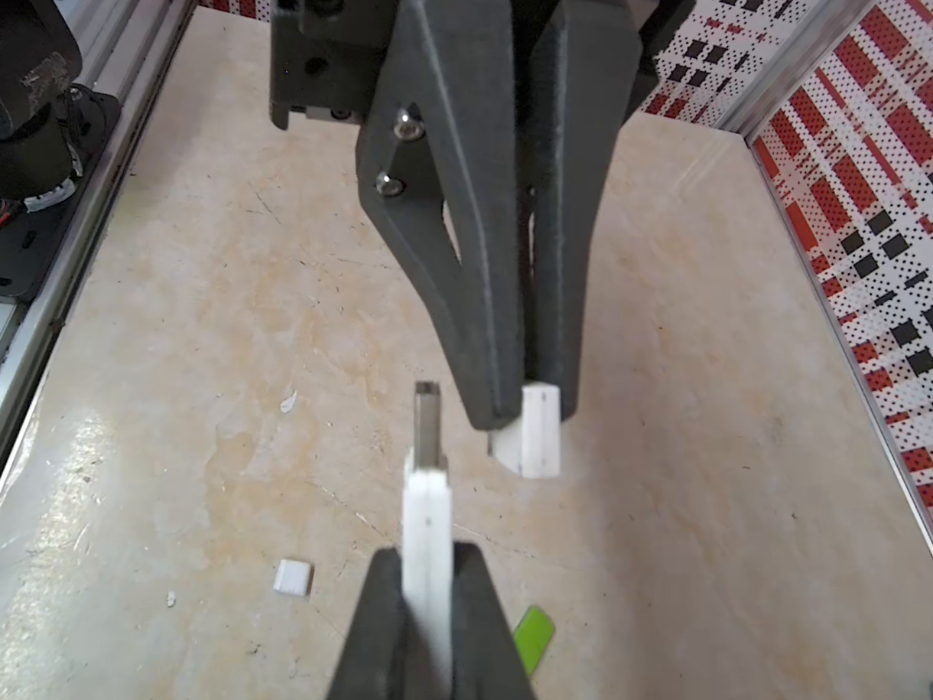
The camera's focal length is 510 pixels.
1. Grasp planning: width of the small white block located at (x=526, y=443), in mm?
13 mm or so.
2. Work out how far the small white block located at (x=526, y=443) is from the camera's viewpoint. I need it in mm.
Around 97 mm.
